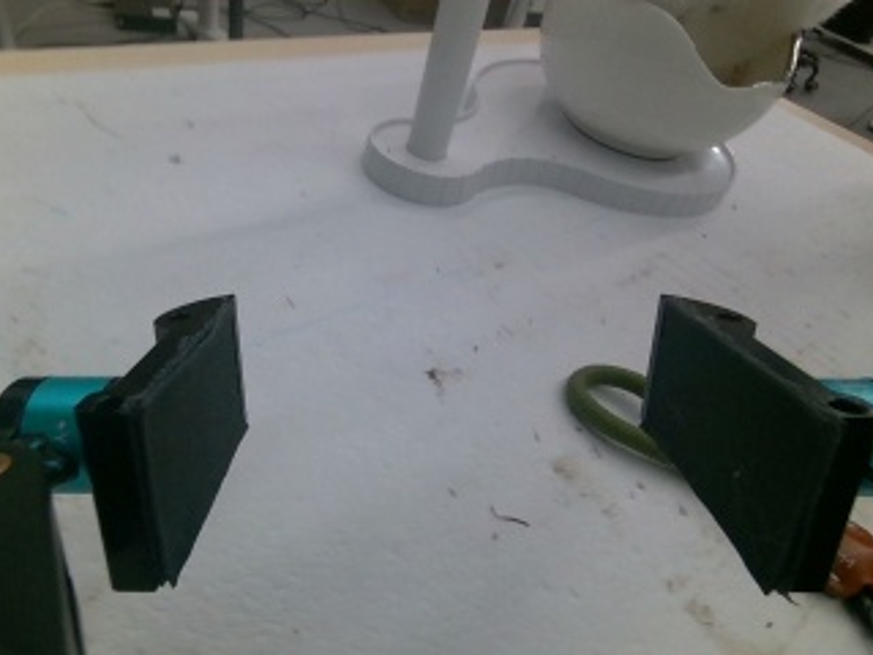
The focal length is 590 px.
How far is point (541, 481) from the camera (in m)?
0.176
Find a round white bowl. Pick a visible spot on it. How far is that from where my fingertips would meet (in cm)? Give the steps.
Where the fingertips would meet: at (446, 360), depth: about 11.2 cm
Round white bowl: at (639, 94), depth: about 29.5 cm
Forward = object depth - fingertip depth = 29.5 - 11.2 = 18.3 cm
Right of the fingertips: about 11.5 cm
Down from the fingertips: about -12.3 cm
Total distance = sqrt(forward^2 + right^2 + down^2) = sqrt(18.3^2 + 11.5^2 + (-12.3)^2) = 24.9 cm
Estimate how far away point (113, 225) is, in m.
0.219
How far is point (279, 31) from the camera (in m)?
2.005
